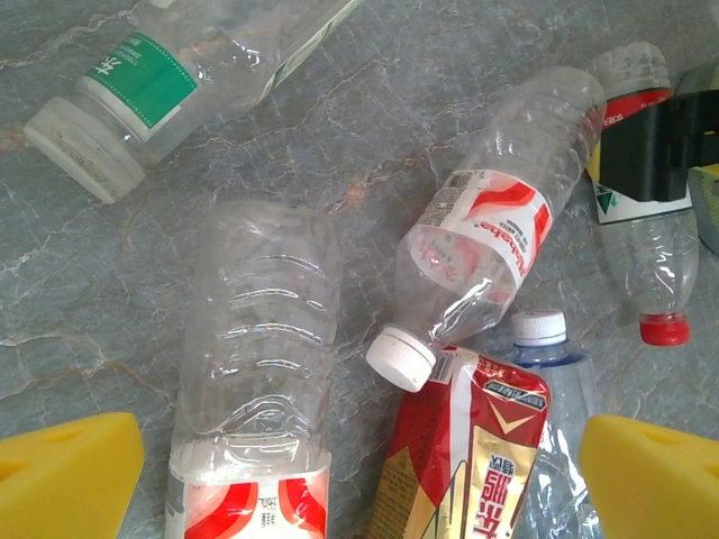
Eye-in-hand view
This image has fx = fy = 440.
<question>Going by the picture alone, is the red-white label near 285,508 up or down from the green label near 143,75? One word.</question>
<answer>down</answer>
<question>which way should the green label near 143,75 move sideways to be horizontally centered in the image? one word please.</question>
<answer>right</answer>
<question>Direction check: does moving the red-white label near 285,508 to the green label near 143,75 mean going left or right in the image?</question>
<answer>left</answer>
